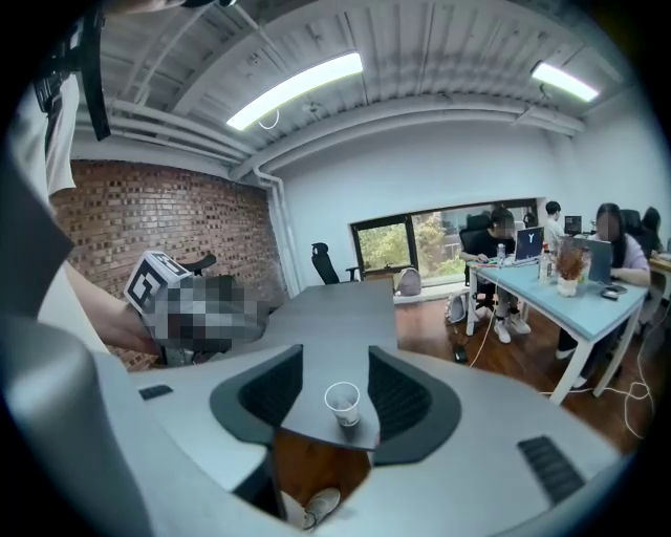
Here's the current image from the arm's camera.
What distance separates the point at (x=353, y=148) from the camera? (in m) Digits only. 2.02
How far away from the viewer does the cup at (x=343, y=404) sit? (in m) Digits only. 0.29
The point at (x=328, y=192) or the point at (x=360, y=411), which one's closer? point at (x=360, y=411)
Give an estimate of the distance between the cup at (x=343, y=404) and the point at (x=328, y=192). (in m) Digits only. 2.46
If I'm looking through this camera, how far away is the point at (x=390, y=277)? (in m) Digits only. 2.36
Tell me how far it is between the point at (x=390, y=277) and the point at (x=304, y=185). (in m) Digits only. 2.00
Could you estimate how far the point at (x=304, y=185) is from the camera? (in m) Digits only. 2.35
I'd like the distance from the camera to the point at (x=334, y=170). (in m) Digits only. 2.17
